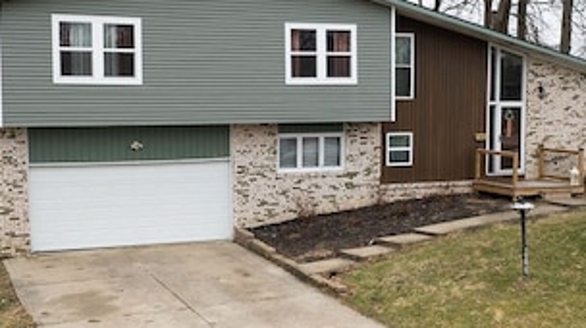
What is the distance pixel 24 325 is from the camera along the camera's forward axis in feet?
37.2

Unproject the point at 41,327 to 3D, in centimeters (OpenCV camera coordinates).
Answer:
(-340, 221, 1126)

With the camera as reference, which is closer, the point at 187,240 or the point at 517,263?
the point at 517,263

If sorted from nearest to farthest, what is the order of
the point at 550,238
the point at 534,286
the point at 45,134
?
the point at 534,286 < the point at 550,238 < the point at 45,134

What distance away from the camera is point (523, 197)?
59.2ft

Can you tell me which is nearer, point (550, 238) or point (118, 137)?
point (550, 238)

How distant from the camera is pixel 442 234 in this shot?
1508 cm

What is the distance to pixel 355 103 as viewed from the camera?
17.7 m

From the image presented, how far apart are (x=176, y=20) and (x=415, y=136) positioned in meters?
6.26

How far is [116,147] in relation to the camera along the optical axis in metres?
16.7

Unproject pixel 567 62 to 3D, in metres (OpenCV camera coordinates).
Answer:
(6.82, -2.51, 19.80)

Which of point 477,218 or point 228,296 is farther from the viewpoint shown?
point 477,218

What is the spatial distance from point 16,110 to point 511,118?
1145 centimetres

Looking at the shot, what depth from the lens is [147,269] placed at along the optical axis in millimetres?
14898

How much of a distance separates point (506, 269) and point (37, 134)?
934cm

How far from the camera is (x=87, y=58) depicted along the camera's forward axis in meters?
15.8

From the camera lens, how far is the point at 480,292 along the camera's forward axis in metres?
11.6

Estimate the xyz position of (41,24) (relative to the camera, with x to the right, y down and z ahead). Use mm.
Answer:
(-4677, -2610, 15435)

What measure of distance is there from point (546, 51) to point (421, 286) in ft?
31.1

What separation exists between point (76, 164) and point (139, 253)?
86.1 inches

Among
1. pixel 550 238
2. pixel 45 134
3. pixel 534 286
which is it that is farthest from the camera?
pixel 45 134

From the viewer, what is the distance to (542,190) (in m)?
18.1

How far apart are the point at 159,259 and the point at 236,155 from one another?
3.06 m
